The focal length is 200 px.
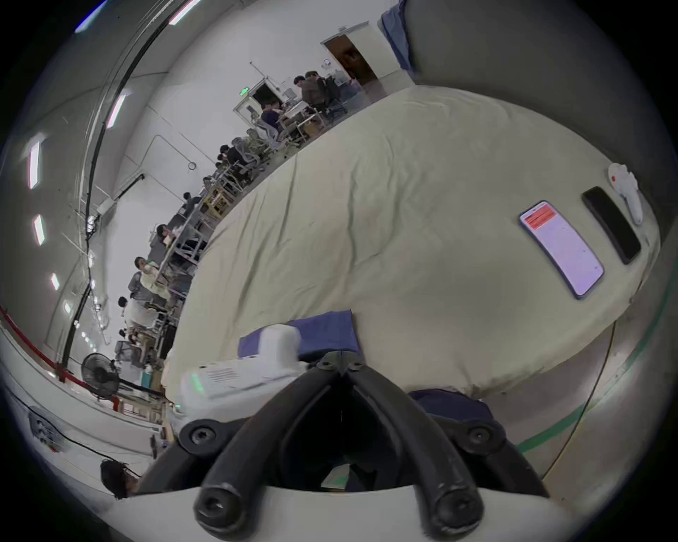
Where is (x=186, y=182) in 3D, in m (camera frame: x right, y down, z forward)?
(-6.262, -3.645, 6.175)

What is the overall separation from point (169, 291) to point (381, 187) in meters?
3.068

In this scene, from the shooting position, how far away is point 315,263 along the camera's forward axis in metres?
0.476

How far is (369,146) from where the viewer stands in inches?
25.33

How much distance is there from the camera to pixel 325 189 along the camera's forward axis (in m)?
0.643

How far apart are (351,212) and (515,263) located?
380 millimetres

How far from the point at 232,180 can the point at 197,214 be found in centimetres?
311.1

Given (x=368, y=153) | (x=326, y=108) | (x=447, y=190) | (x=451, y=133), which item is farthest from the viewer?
(x=326, y=108)

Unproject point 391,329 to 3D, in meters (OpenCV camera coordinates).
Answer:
(0.080, 0.089, 0.293)

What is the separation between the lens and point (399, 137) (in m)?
0.562

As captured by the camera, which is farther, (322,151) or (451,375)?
(322,151)

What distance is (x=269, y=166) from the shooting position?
168.14 inches

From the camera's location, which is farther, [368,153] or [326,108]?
[326,108]

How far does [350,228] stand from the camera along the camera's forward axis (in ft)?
1.525

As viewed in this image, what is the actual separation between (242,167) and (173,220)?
252.0cm

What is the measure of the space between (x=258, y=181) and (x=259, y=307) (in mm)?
4511

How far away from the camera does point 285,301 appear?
469 millimetres

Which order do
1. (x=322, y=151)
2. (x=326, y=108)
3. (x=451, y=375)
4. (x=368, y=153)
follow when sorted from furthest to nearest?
1. (x=326, y=108)
2. (x=322, y=151)
3. (x=368, y=153)
4. (x=451, y=375)

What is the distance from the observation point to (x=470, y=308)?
23.9cm

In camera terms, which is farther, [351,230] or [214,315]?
[214,315]

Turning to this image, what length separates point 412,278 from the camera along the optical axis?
1.033 feet

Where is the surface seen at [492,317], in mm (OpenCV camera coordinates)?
(206, 62, 213)

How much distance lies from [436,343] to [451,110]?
76.2 centimetres
